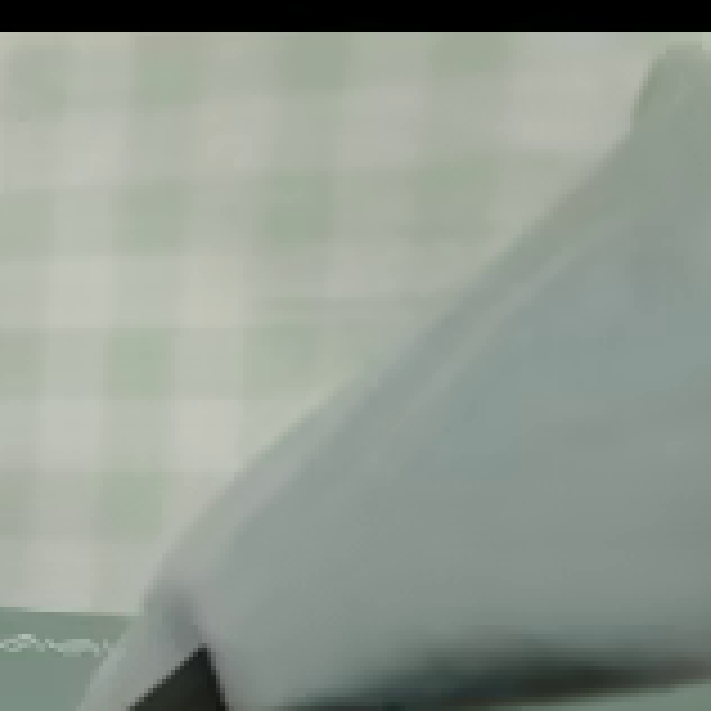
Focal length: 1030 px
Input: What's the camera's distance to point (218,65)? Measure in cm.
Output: 57.2 cm, roughly.
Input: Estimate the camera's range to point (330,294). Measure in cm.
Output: Looks like 54.2 cm.
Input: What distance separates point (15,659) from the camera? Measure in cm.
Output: Around 55.7 cm.
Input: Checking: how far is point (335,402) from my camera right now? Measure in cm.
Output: Point (335,402) sits about 53.2 cm away.
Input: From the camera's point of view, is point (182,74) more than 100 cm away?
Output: no
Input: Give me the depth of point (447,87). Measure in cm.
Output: Its depth is about 54.1 cm.
